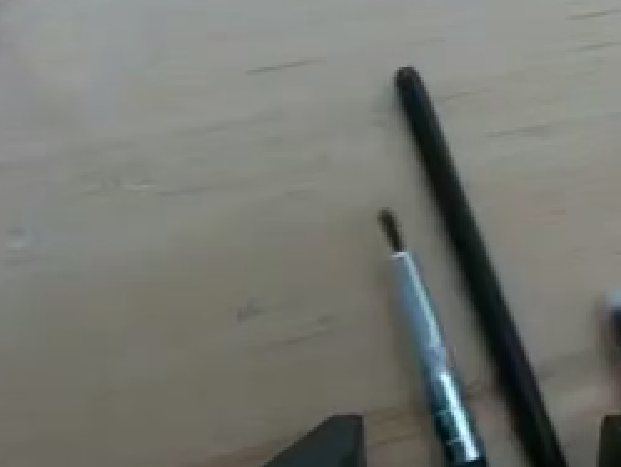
Range to the point at (133,143)? Answer in a sentence.
From the lens, the point at (133,143) is about 4.6in away.
What's the camera depth reading for the point at (260,173)? Answer in a sentence.
Seen from the camera, the point at (260,173) lies at a depth of 4.5in.
Compute the norm of the vector from the point at (260,173) to the point at (133,143). Answer in a sentence.
The 3D distance between the point at (260,173) and the point at (133,143) comes to 0.7in.
Estimate how far from the lens the point at (290,250) is. Answer in a sentence.
The depth at the point at (290,250) is 4.4in.
Estimate the distance that separates the point at (492,463) and the point at (61,106). Answer in a sentence.
The distance separating the point at (492,463) and the point at (61,106) is roughly 3.0in.
How far from the point at (335,420) is the point at (290,250)? Answer in a sentence.
As the crow flies, the point at (290,250) to the point at (335,420) is 0.9in.
